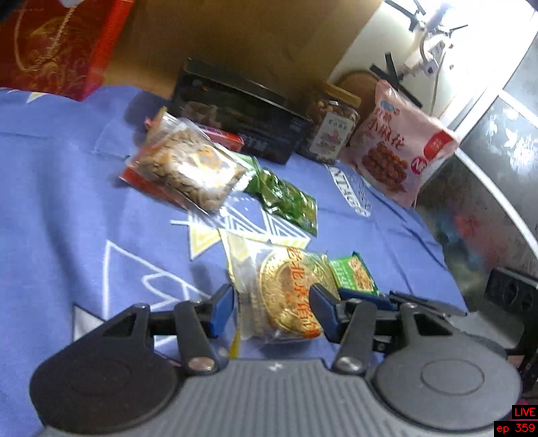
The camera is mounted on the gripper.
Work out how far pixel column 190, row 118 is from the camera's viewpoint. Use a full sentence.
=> Measured from the camera, pixel column 190, row 118 is 28.4 centimetres away.
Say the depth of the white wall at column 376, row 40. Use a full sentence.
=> The estimated depth of the white wall at column 376, row 40 from the camera is 39.1 centimetres.
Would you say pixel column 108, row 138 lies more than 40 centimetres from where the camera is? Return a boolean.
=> false
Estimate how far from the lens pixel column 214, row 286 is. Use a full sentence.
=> Pixel column 214, row 286 has a depth from the camera of 17.6 centimetres.
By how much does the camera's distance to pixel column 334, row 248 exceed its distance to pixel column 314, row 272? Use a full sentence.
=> Measured from the camera, pixel column 334, row 248 sits behind pixel column 314, row 272 by 10.4 centimetres.
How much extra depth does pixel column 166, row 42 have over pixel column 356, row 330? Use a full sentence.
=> In this image, pixel column 166, row 42 is behind pixel column 356, row 330 by roughly 23.0 centimetres.
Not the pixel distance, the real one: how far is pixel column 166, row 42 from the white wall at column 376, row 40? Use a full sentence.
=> The segment joining pixel column 166, row 42 and the white wall at column 376, row 40 has a length of 42.6 centimetres.
